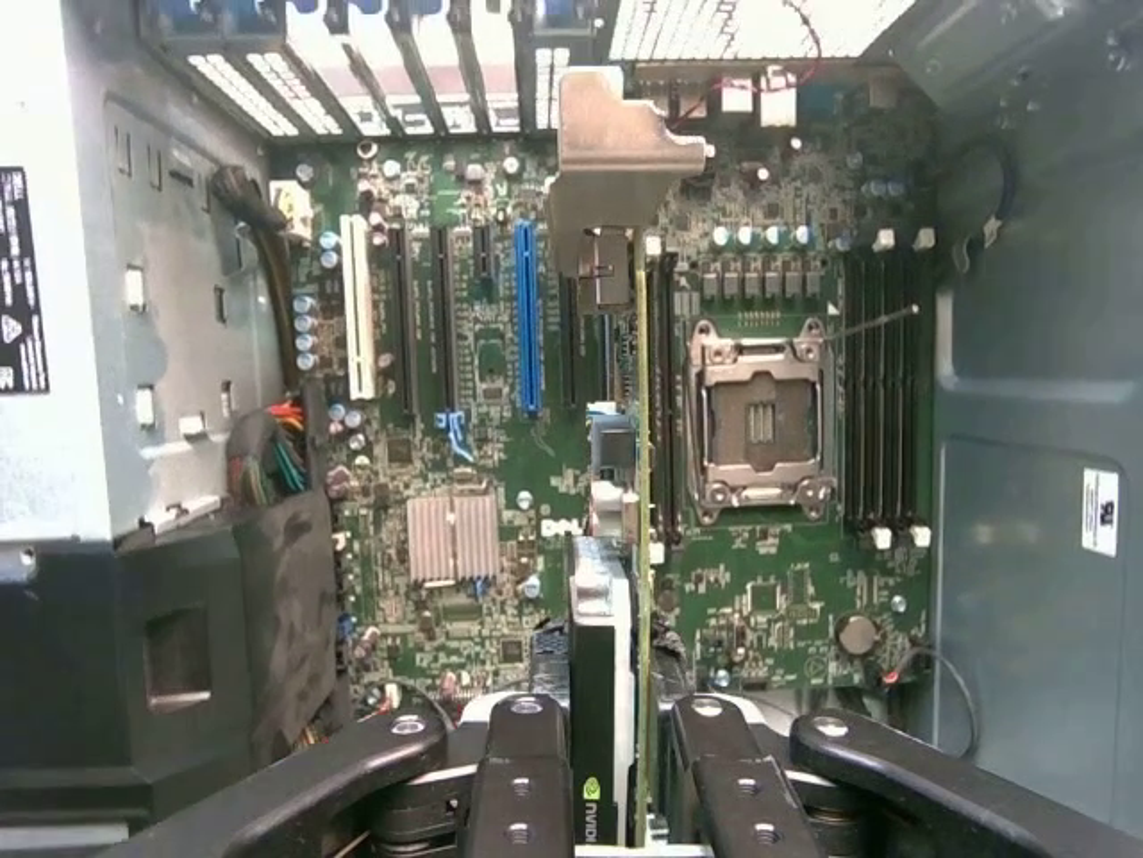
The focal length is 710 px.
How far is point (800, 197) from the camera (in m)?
0.349
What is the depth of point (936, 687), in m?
0.365
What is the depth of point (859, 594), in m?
0.369
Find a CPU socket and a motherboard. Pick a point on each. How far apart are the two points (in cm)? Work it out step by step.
CPU socket: pixel (756, 403), depth ≈ 35.5 cm
Motherboard: pixel (461, 365), depth ≈ 35.0 cm
Gap in the image plane ≈ 14.9 cm
Depth gap = 35.5 − 35.0 = 0.5 cm
Distance = √(gap in the image plane² + depth gap²) = √(14.9² + 0.5²) = 14.9 cm
